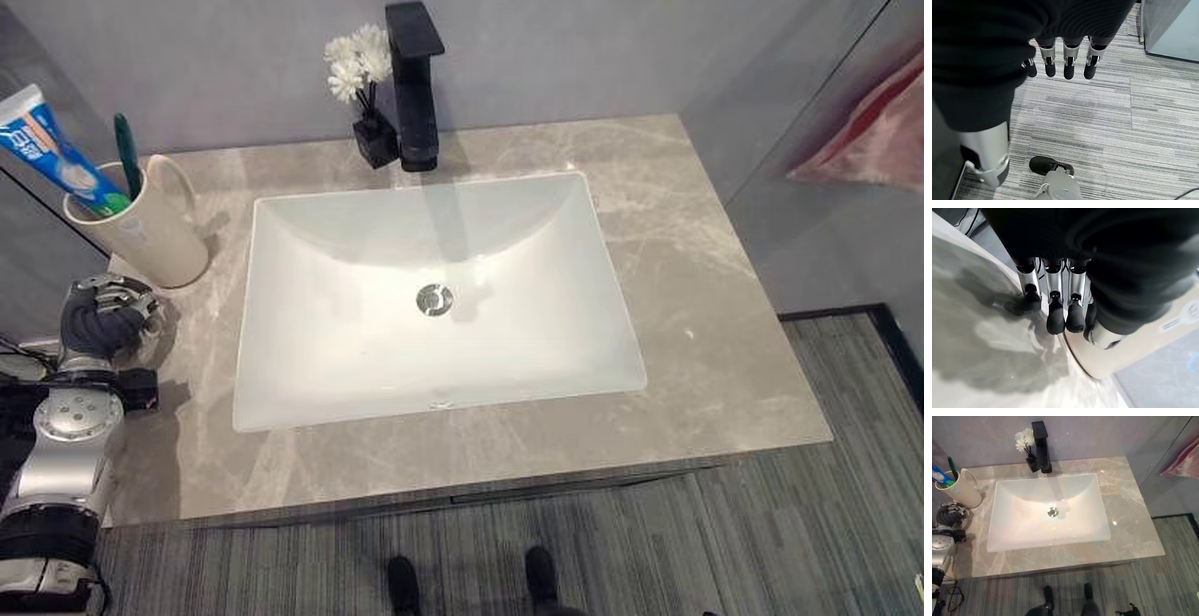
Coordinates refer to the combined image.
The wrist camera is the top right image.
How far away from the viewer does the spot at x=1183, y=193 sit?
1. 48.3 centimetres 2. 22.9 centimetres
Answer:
1. 48.3 centimetres
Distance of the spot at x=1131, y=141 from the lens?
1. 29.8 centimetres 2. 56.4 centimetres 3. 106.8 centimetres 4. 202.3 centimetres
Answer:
2. 56.4 centimetres
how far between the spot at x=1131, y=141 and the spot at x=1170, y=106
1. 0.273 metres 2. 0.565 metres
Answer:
1. 0.273 metres
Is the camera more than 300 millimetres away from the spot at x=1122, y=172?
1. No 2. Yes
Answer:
2. Yes
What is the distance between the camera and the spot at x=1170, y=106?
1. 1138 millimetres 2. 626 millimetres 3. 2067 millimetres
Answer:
2. 626 millimetres
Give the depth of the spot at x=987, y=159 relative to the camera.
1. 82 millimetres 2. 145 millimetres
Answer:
1. 82 millimetres
